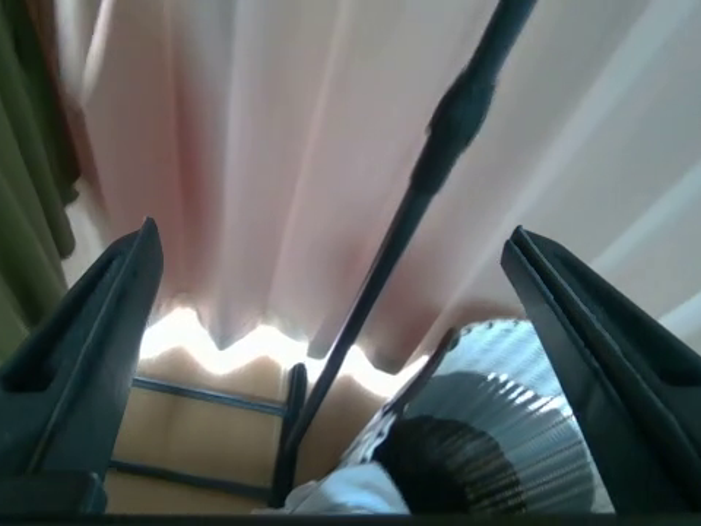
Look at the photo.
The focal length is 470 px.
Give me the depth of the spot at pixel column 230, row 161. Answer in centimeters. 64.8
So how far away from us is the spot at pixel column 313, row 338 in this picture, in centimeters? 102.3
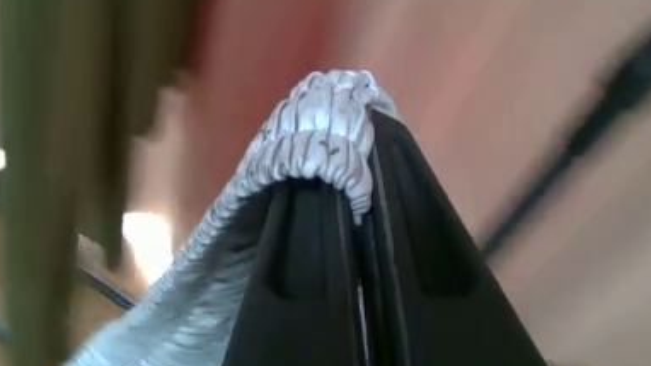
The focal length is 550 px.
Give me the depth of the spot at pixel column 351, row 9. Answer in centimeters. 59.3
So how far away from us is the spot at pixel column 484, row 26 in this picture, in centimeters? 55.7
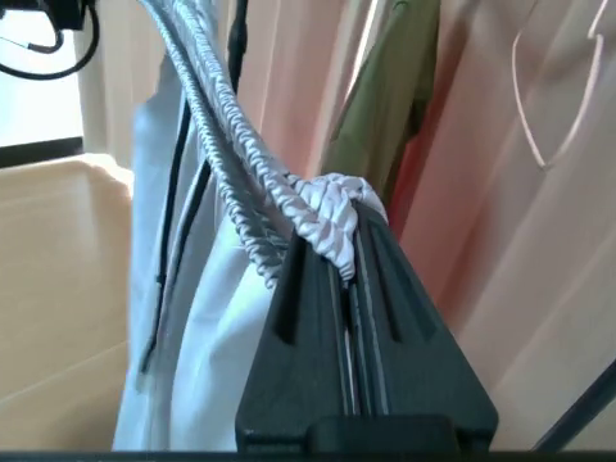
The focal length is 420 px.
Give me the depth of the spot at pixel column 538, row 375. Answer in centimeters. 72.1
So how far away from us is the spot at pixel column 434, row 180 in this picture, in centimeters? 70.4
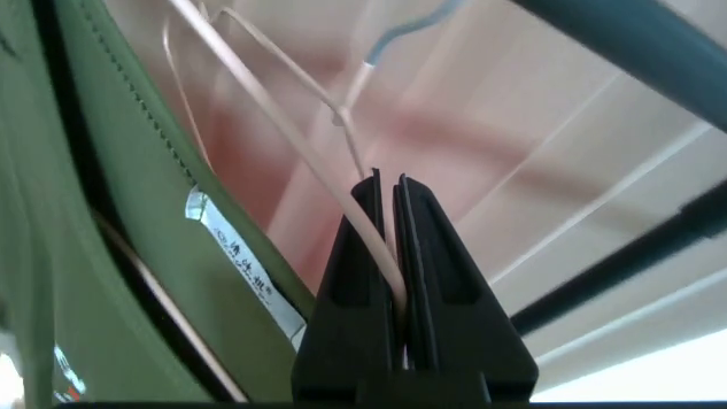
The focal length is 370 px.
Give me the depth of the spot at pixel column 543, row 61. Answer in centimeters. 37.0
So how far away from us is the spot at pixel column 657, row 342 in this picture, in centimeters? 84.3
